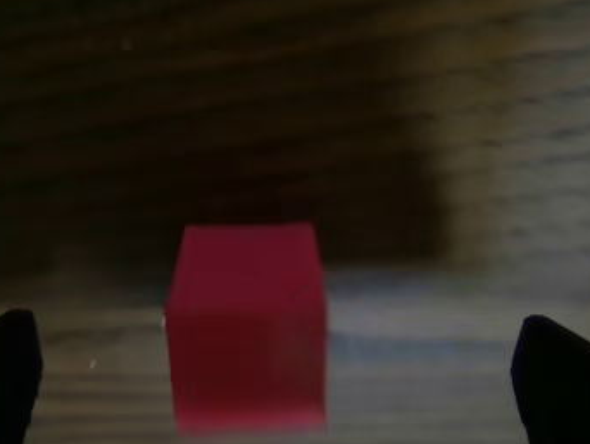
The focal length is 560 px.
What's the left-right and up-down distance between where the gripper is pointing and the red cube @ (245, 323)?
Relative to where the gripper currently aims, the red cube @ (245, 323) lies 0.4 cm to the left and 1.0 cm up.
